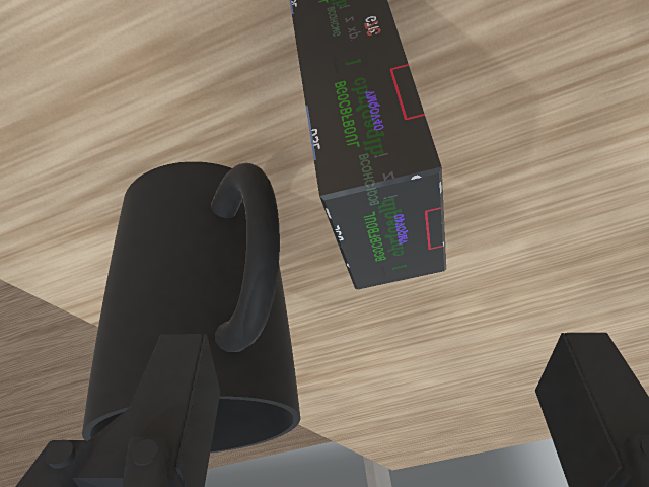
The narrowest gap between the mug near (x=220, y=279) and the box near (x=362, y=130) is 18 mm.
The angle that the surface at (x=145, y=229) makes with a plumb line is 4 degrees.
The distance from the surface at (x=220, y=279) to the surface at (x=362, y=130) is 84 mm.
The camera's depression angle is 33 degrees.
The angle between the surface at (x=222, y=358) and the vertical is 1 degree.
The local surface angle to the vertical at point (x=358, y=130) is 0 degrees.
